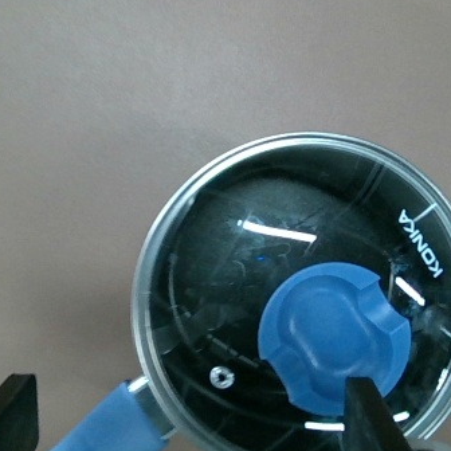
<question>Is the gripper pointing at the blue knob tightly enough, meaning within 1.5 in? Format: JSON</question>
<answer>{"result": false}</answer>
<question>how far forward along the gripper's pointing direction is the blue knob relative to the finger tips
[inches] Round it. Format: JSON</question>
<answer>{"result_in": 2}</answer>
